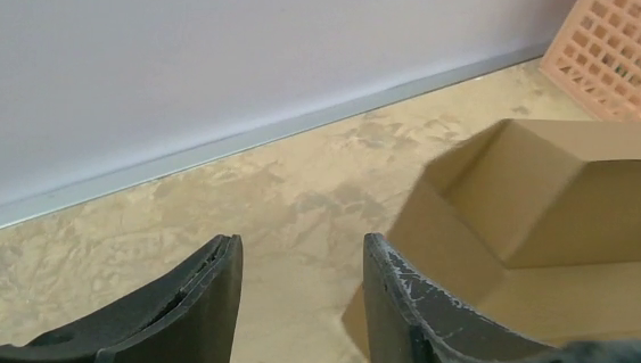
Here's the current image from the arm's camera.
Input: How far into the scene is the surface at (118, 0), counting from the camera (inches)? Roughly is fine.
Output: about 13 inches
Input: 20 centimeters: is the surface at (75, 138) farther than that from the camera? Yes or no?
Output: yes
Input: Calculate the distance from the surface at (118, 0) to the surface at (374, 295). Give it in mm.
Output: about 311 millimeters
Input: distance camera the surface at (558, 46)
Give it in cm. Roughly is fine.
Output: about 62 centimeters
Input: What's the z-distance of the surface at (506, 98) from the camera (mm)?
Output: about 603 millimeters
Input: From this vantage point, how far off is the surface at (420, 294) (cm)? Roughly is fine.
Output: about 10 centimeters
